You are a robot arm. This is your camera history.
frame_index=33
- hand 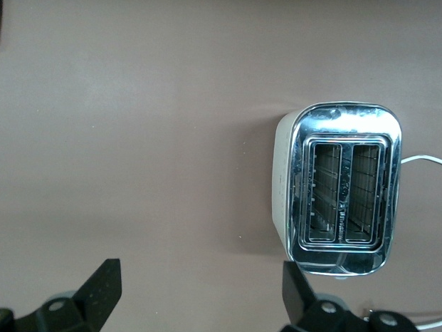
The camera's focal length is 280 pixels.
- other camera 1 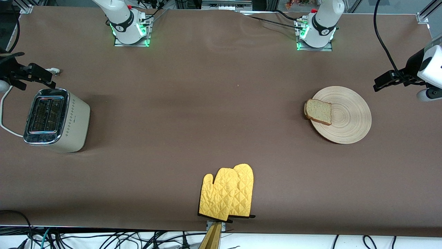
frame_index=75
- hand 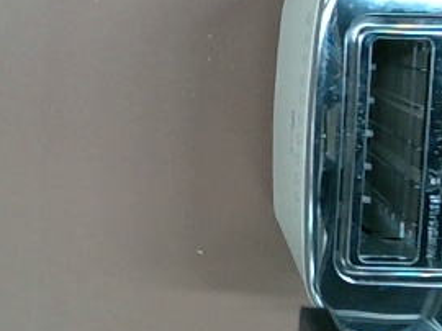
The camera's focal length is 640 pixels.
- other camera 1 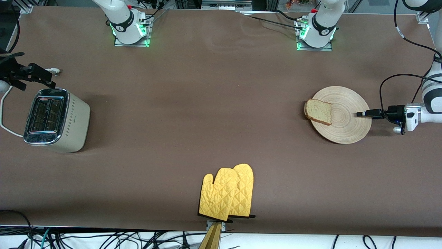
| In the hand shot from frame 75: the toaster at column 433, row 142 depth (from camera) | 41.3 centimetres. |
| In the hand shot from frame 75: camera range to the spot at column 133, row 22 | 54.4 centimetres. |
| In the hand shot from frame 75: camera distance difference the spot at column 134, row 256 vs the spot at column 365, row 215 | 14.7 centimetres. |
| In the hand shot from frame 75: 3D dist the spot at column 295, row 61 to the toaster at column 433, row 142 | 10.5 centimetres. |
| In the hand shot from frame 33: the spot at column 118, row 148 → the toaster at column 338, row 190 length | 42.7 centimetres. |
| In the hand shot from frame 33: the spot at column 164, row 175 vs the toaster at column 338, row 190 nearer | The toaster at column 338, row 190. |
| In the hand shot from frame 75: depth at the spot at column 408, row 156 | 42.9 centimetres. |
